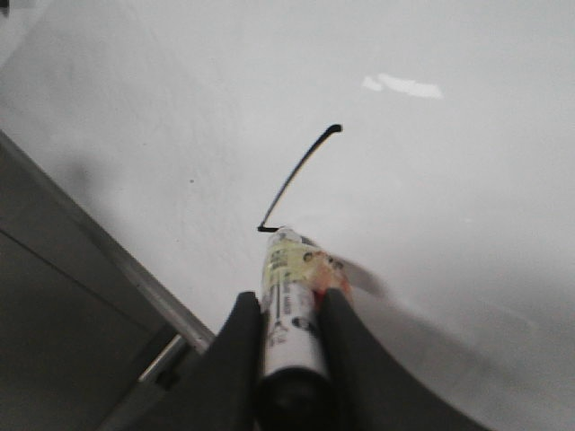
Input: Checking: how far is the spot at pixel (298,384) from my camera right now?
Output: 78 mm
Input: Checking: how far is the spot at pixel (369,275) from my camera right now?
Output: 175 mm
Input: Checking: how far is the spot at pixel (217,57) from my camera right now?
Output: 221 mm
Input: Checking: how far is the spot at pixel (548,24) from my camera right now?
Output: 114 mm
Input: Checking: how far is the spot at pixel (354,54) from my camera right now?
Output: 161 mm
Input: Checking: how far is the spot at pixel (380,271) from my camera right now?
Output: 170 mm
